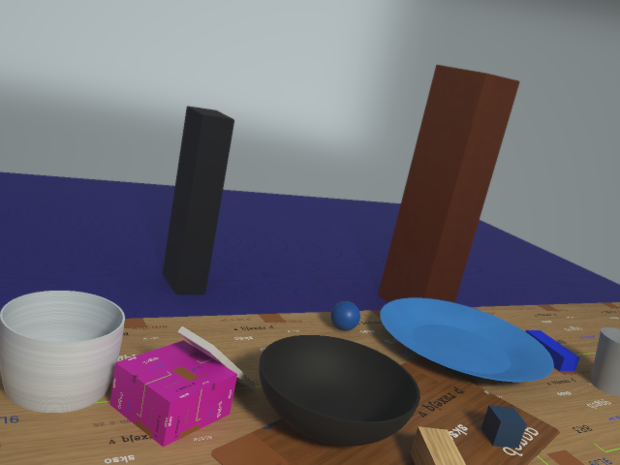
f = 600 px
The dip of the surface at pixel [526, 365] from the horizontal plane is 23 deg.
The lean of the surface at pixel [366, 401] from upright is 56 deg.
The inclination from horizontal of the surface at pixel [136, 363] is 0 deg.
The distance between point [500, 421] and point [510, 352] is 10.5 inches.
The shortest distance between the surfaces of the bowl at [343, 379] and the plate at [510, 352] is 4.3 inches.
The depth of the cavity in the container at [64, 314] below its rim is 3.0 inches.
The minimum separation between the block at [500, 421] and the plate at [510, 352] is 2.9 inches.
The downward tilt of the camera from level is 16 deg.
